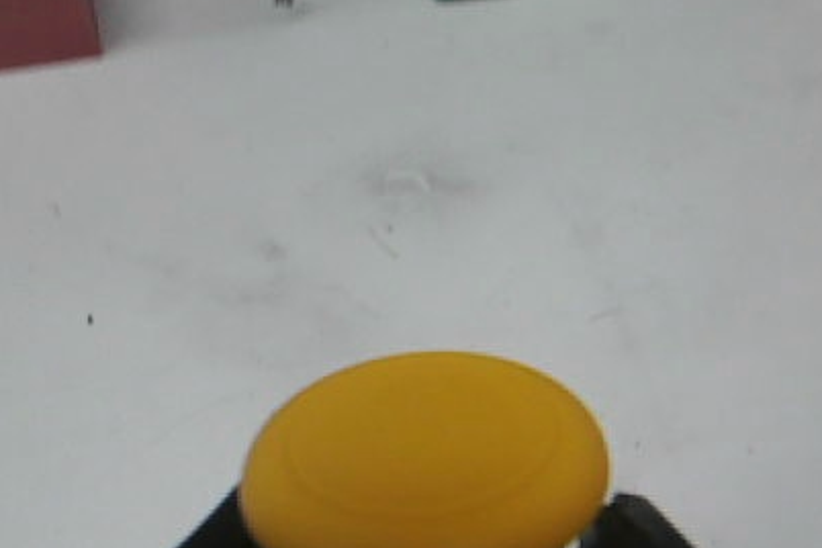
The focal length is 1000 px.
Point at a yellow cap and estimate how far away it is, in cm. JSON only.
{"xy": [420, 479], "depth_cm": 10.3}
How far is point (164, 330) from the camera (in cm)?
25.5
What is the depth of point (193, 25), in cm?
28.5
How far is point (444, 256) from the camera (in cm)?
27.1
